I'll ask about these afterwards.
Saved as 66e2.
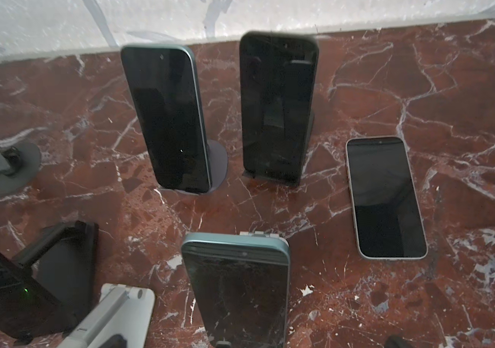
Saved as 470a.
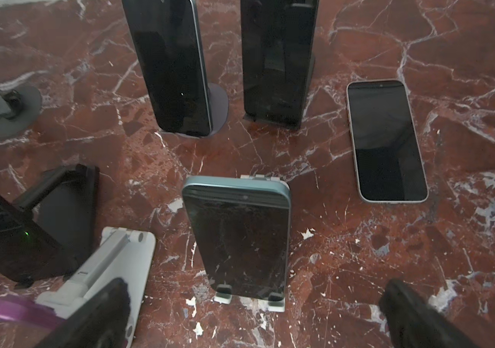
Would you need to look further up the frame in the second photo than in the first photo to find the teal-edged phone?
yes
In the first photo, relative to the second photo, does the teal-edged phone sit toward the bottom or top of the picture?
bottom
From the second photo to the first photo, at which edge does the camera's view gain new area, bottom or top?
top
